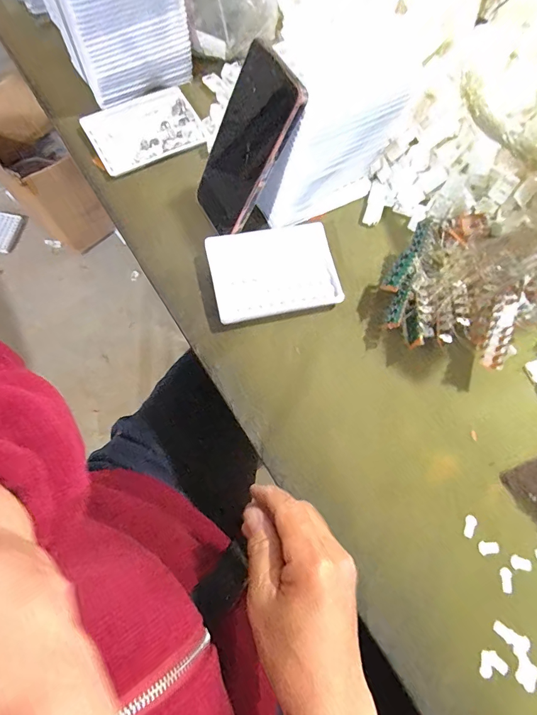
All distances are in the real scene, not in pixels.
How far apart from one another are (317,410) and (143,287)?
0.85 m

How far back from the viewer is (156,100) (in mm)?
474

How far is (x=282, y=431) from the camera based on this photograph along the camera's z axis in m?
0.36

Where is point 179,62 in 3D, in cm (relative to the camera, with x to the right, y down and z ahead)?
(-11.1, -36.8, 47.4)

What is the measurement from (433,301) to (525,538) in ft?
0.77

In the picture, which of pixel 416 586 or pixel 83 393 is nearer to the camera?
pixel 416 586

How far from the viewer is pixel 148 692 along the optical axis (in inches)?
7.77

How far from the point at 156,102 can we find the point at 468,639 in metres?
0.65

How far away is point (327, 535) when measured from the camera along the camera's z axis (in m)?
0.26

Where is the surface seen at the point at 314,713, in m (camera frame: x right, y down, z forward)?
(0.026, 0.201, 0.214)

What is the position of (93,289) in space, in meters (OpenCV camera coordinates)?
(-0.524, -0.202, 1.136)

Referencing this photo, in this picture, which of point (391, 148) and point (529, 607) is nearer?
point (529, 607)

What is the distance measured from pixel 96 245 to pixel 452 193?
103.9 cm

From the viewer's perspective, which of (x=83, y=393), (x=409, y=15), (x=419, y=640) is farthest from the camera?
(x=83, y=393)

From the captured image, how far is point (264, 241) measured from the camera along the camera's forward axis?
406 mm

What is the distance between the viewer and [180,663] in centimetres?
21.6

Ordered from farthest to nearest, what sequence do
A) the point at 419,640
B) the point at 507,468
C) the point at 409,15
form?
the point at 409,15 > the point at 507,468 > the point at 419,640

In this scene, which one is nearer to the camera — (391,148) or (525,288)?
(525,288)

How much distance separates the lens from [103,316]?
1.09 meters

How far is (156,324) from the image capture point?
110.8 cm

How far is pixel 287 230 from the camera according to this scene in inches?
16.13

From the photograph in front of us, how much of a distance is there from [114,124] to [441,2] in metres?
0.38

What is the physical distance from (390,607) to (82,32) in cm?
63.2
